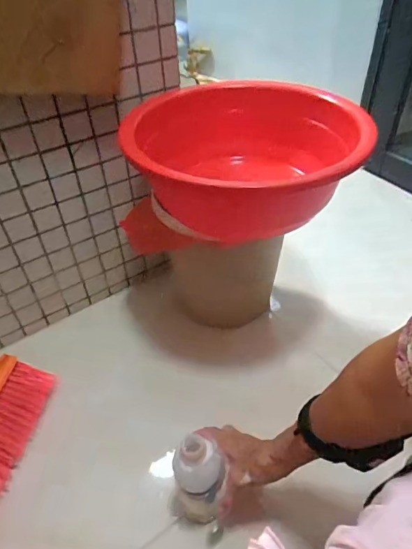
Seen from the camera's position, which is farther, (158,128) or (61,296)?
(61,296)

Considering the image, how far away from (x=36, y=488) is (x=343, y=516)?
464mm

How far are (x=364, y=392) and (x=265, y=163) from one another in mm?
524

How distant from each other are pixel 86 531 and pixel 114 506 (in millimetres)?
49

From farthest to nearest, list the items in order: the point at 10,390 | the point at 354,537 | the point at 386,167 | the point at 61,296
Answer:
the point at 386,167 → the point at 61,296 → the point at 10,390 → the point at 354,537

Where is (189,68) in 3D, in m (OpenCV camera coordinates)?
(-0.087, -1.088, 2.090)

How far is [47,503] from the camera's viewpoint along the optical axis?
23.21 inches

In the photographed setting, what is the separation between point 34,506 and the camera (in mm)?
586

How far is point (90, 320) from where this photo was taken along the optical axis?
2.769 ft

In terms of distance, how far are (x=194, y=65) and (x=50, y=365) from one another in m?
1.890

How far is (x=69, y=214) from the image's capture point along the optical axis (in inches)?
29.78

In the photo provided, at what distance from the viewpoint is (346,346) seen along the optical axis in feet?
2.592

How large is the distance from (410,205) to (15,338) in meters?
1.106

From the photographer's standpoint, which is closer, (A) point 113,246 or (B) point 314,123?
(B) point 314,123

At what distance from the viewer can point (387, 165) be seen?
117.4 centimetres

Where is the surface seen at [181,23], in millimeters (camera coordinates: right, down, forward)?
(-118, -1234, 1942)

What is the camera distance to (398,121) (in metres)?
1.087

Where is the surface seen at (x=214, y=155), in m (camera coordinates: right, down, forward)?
(0.017, -0.237, 0.787)

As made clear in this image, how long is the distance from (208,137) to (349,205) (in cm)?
54.1

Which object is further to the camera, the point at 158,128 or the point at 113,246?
the point at 113,246

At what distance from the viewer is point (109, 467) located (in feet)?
2.087

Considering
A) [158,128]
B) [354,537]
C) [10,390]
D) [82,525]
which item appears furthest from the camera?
[158,128]

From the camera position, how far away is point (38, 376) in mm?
718
